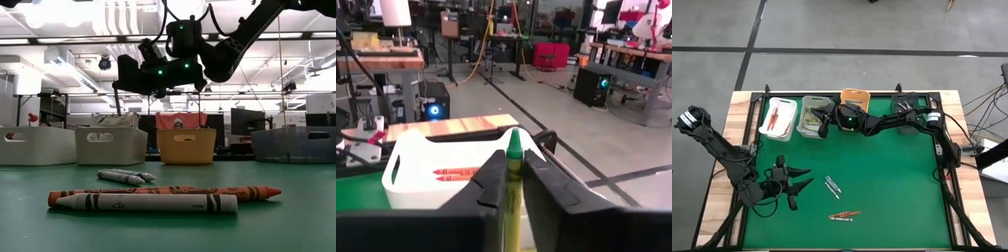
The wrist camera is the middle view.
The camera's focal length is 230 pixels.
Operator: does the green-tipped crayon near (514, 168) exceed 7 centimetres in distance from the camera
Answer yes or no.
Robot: yes
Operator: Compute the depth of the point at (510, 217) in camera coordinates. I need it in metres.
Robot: 0.105 metres
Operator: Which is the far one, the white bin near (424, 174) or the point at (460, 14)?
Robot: the point at (460, 14)
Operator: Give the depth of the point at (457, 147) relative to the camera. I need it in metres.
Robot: 0.350 metres
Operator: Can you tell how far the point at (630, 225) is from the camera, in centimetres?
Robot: 3.7 centimetres
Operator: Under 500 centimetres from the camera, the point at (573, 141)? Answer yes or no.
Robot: yes
